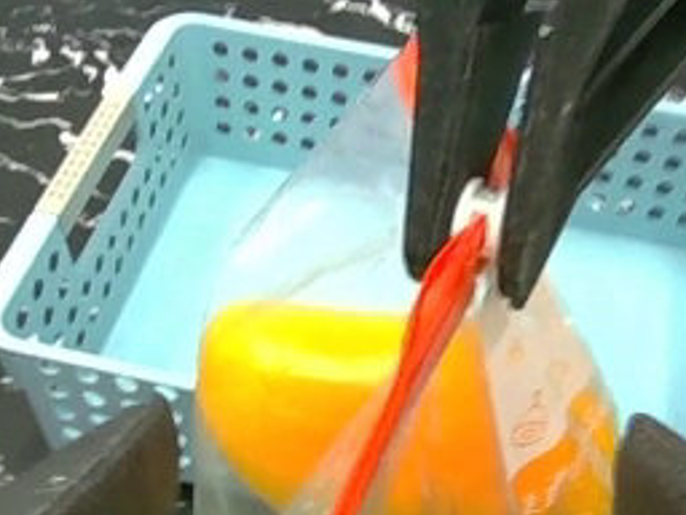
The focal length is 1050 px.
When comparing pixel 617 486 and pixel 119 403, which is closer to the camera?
pixel 617 486

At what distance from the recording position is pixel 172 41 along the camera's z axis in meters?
0.50

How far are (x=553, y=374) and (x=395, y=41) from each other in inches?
18.24

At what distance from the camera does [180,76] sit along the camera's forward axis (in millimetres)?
517

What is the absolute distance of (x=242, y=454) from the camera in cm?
20.6

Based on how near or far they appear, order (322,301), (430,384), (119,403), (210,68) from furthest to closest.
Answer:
(210,68), (119,403), (322,301), (430,384)

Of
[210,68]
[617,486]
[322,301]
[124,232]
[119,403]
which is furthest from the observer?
[210,68]

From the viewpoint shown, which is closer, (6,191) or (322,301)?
(322,301)

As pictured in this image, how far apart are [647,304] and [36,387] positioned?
0.28m

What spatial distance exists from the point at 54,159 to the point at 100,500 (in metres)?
0.47

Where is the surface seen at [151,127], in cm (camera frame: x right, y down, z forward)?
(-8.9, -6.0, 50.1)

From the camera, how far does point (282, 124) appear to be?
538 millimetres

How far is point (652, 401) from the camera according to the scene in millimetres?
459

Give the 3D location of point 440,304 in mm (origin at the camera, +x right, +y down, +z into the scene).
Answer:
(17, 8, 181)

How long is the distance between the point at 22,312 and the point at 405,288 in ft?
0.76

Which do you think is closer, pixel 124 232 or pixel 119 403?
pixel 119 403

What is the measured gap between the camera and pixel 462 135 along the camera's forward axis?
0.19m

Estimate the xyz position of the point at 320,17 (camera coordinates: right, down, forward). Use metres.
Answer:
(-0.013, -0.148, 0.659)

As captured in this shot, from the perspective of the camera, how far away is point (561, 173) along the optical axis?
183 millimetres

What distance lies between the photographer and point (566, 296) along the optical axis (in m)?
0.50

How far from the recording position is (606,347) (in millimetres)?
480

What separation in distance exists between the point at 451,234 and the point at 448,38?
0.115 ft

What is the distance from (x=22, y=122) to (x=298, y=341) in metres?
0.42
